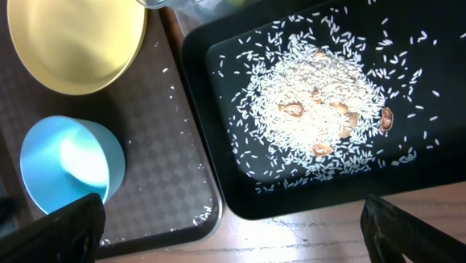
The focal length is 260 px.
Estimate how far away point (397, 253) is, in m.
0.081
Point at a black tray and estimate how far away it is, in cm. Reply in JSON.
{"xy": [449, 14], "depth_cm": 21.9}
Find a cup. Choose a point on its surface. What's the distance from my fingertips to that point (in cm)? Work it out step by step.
Where the fingertips would meet: at (228, 217), depth ≈ 9.5 cm
Cup: at (73, 165), depth ≈ 33.6 cm
Ahead = object depth - fingertip depth = 33.6 - 9.5 = 24.1 cm
Right of the fingertips ≈ -20.2 cm
Down from the fingertips ≈ 2.2 cm
Straight-line distance = sqrt(ahead^2 + right^2 + down^2) = sqrt(24.1^2 + (-20.2)^2 + 2.2^2) = 31.5 cm
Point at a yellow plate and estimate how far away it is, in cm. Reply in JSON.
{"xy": [76, 17], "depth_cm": 30.8}
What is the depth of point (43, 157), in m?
0.322
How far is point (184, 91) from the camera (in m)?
0.286
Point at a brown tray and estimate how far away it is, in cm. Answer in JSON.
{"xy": [164, 198], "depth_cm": 31.0}
